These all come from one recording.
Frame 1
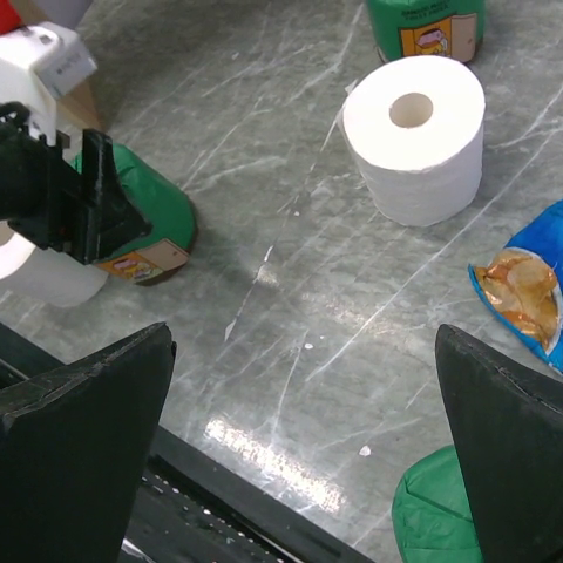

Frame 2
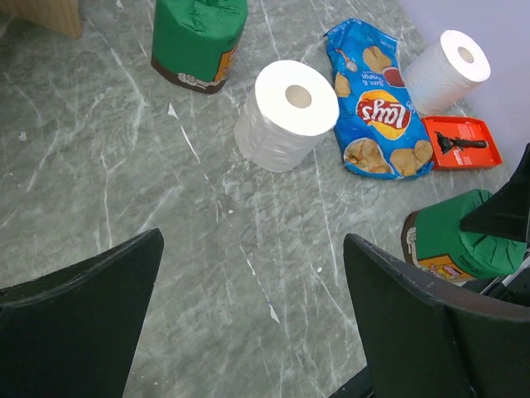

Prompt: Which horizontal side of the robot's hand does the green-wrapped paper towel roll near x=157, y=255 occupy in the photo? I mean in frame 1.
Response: left

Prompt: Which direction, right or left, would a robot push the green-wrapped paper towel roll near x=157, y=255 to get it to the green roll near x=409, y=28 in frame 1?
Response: right

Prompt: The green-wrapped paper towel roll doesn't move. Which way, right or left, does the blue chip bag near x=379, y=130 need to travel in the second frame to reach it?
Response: left

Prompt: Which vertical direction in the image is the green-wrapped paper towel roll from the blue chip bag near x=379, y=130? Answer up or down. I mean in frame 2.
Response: up

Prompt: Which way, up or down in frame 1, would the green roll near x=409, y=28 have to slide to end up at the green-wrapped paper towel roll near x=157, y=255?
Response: down

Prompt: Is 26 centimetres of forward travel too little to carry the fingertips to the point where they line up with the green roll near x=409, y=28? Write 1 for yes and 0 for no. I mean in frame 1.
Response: 1

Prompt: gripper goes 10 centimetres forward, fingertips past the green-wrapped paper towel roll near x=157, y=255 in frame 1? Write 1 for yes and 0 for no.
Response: 0

